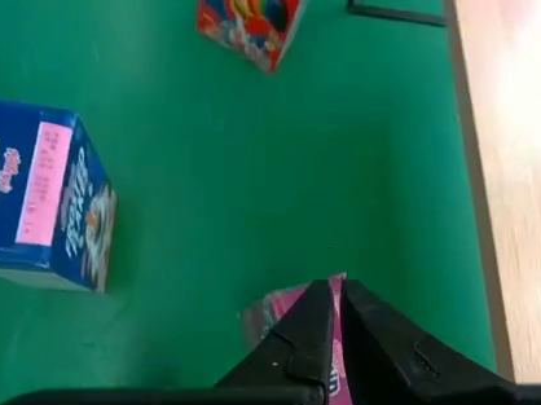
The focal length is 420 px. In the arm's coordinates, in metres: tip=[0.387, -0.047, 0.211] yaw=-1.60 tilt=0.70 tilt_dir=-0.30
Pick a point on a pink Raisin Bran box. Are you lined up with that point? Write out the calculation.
Pink Raisin Bran box: pixel (268, 311)
Going straight down, the gripper lands at: (254, 342)
Error right in the picture ~ -0.005 m (as if seen from straight overhead; perspective puts the point's pixel right of the landing spot)
Error up in the picture ~ 0.010 m
Picture right, in the arm's axes = (cos(yaw), sin(yaw)) = (cos(-1.60), sin(-1.60)) = (-0.029, -1.000)
Picture up, in the arm's axes = (-sin(yaw), cos(yaw)) = (1.000, -0.029)
Move = error right * picture right + error up * picture up = -0.005 * (-0.029, -1.000) + 0.010 * (1.000, -0.029) = (0.010, 0.005) m
New position = tip + move = (0.387, -0.047) + (0.010, 0.005) = (0.397, -0.042) m
Distance to move = sqrt(0.010**2 + 0.005**2) = 0.011 m
Lined up (within 0.02 m)? 0.011 < 0.02, so yes
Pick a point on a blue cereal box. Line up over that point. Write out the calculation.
Blue cereal box: pixel (31, 202)
Going straight down, the gripper lands at: (254, 342)
Error right in the picture ~ -0.109 m
Error up in the picture ~ 0.049 m
Picture right, in the arm's axes = (cos(yaw), sin(yaw)) = (cos(-1.60), sin(-1.60)) = (-0.029, -1.000)
Picture up, in the arm's axes = (-sin(yaw), cos(yaw)) = (1.000, -0.029)
Move = error right * picture right + error up * picture up = -0.109 * (-0.029, -1.000) + 0.049 * (1.000, -0.029) = (0.052, 0.108) m
New position = tip + move = (0.387, -0.047) + (0.052, 0.108) = (0.439, 0.061) m
Distance to move = sqrt(0.052**2 + 0.108**2) = 0.120 m
Lined up already (within 0.02 m)? 0.120 >= 0.02, so no
